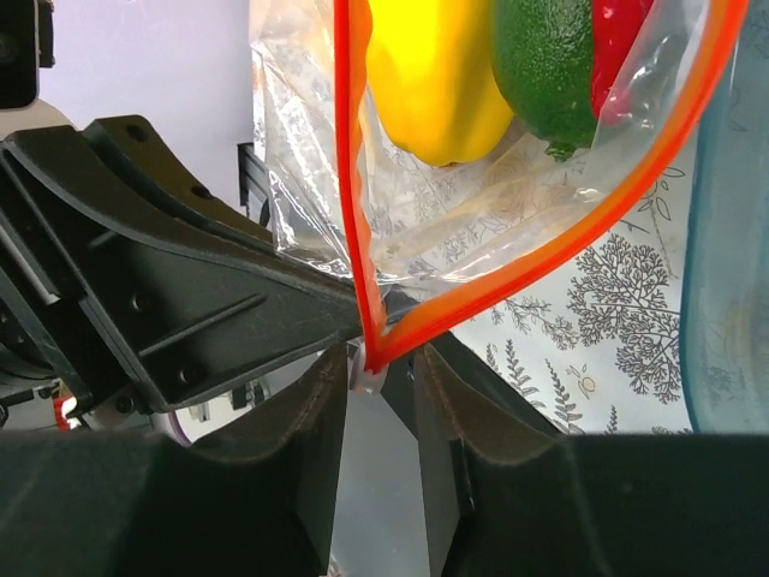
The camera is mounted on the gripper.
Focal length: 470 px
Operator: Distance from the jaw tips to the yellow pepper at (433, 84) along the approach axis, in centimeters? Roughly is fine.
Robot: 12 cm.
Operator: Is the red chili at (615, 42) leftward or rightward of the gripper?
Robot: Right.
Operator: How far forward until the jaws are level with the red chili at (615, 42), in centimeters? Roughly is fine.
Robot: 5 cm.
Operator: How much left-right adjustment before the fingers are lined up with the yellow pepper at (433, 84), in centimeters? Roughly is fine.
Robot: Right 2 cm.
